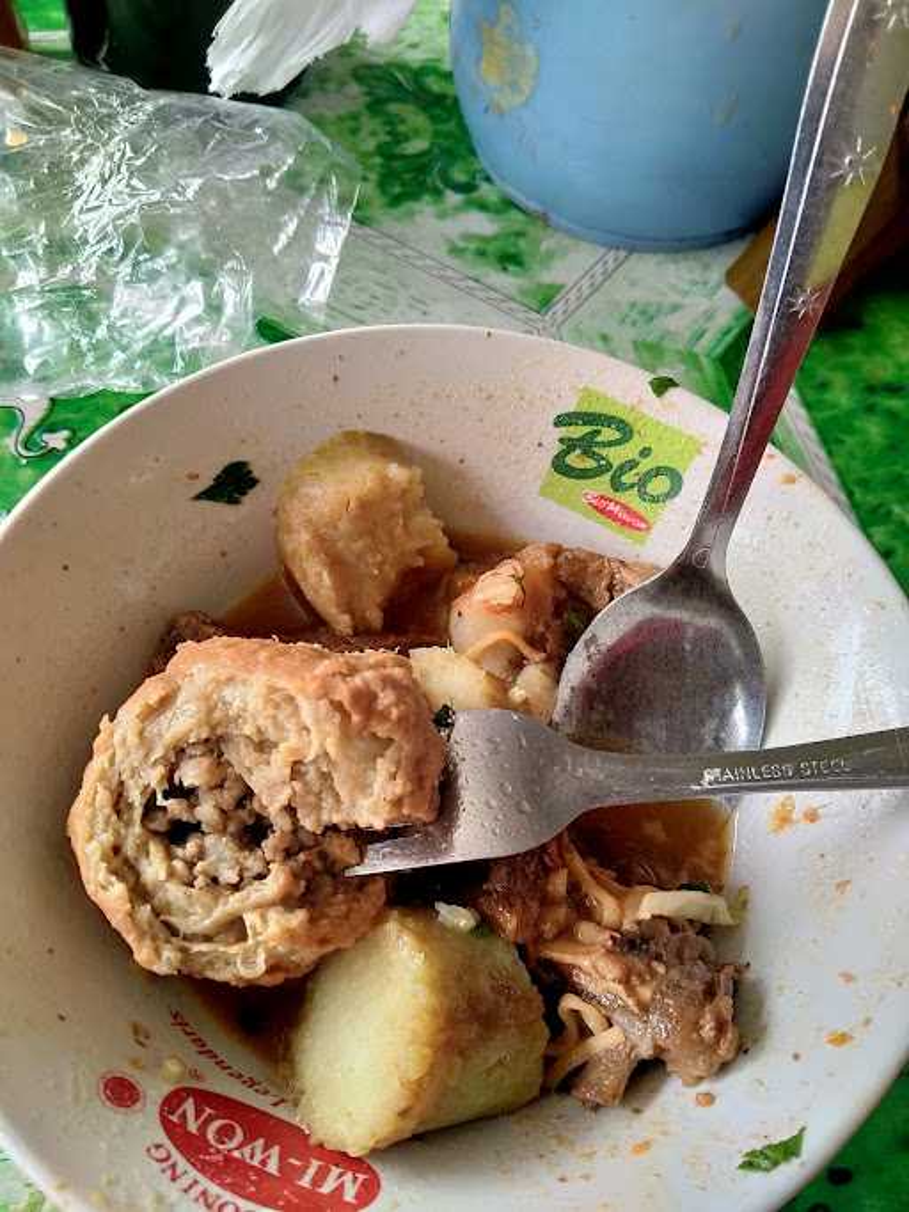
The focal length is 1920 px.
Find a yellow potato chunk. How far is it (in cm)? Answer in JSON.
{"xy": [414, 1033], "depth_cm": 34.3}
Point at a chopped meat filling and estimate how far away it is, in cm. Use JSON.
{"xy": [235, 829], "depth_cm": 34.8}
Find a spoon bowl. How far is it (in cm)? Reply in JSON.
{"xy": [666, 671], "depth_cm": 40.3}
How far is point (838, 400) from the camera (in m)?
0.509
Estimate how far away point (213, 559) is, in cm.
41.3
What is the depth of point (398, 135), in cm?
55.7
